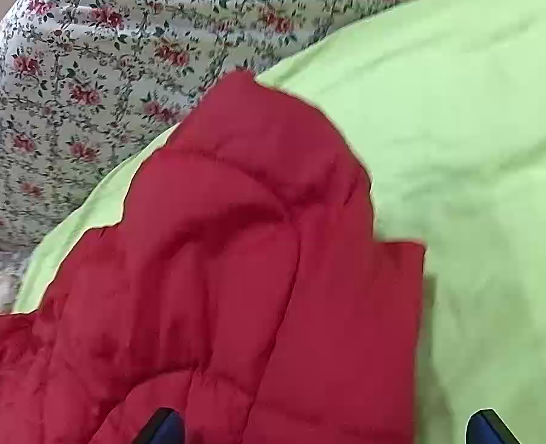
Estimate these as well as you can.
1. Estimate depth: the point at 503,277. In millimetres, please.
161 millimetres
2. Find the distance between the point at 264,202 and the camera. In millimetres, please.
156 millimetres
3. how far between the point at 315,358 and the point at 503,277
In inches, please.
4.4 inches
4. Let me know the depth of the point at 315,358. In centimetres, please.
12.0 centimetres
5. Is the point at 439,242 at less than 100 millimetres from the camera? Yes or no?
no
